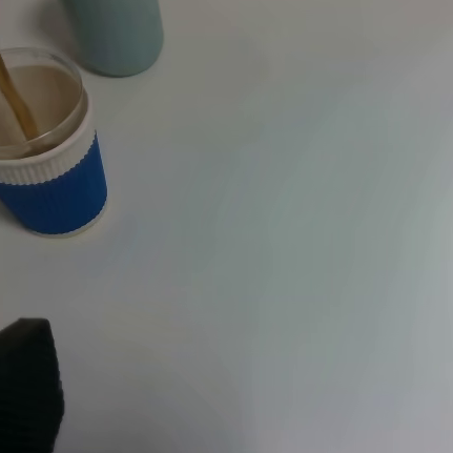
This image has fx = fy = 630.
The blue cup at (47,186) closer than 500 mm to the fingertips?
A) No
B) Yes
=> B) Yes
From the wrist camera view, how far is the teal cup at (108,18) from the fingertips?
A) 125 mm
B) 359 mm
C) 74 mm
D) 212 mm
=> B) 359 mm
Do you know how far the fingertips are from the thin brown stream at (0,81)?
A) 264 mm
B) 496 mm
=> A) 264 mm
